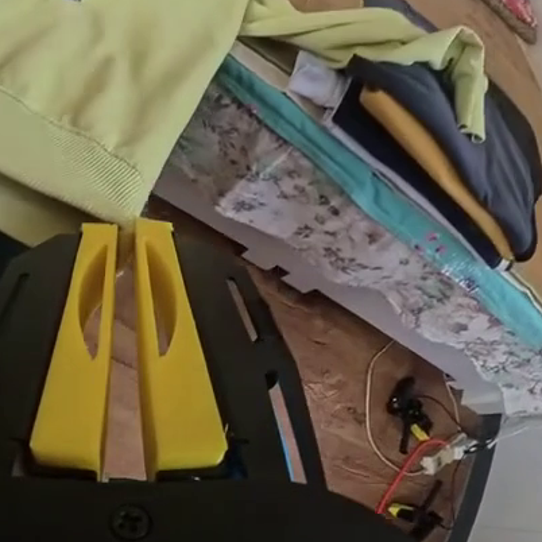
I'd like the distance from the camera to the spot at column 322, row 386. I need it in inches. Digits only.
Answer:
43.7
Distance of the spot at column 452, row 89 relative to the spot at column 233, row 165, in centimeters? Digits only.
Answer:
36.5
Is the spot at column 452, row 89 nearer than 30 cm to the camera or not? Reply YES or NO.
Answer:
NO
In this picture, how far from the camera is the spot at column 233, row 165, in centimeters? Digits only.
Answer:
63.3
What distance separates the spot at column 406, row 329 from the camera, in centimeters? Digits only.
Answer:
111.5
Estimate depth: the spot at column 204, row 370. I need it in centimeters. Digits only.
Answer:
7.6
